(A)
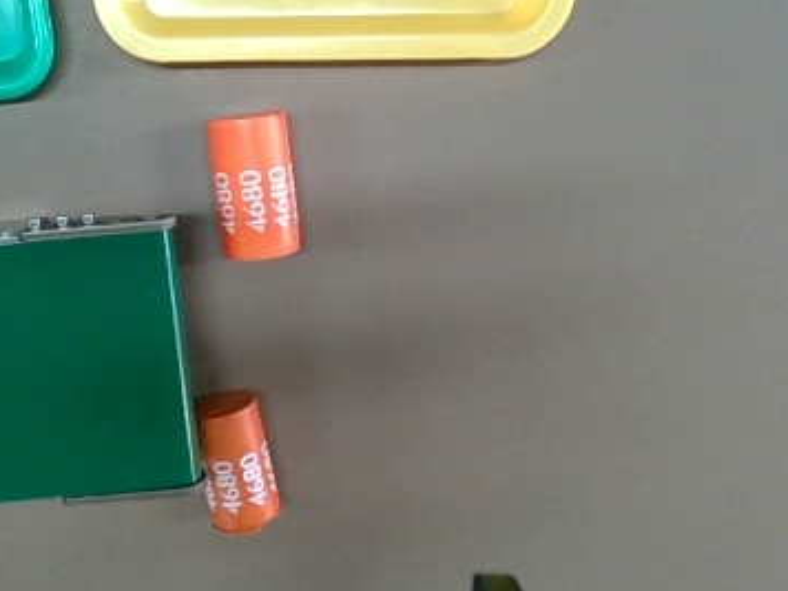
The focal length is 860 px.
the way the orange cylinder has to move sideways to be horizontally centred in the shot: right.
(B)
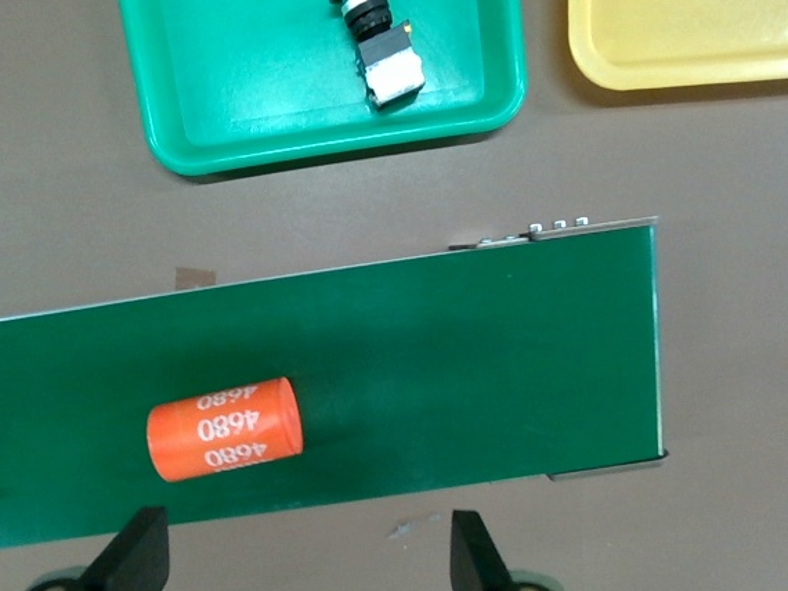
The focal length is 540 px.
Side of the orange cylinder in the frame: left.
